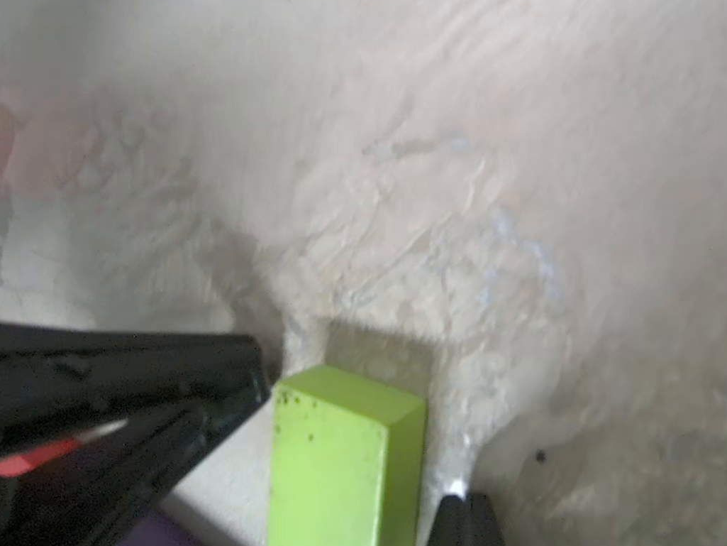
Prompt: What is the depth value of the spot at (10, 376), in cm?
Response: 10.0 centimeters

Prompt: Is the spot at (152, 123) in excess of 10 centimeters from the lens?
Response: yes

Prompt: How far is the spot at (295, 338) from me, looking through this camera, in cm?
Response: 12.6 centimeters

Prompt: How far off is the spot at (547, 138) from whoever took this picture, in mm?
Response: 82 millimeters

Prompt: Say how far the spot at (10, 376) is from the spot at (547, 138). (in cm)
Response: 10.3 centimeters

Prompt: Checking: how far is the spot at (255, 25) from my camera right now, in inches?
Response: 4.9 inches

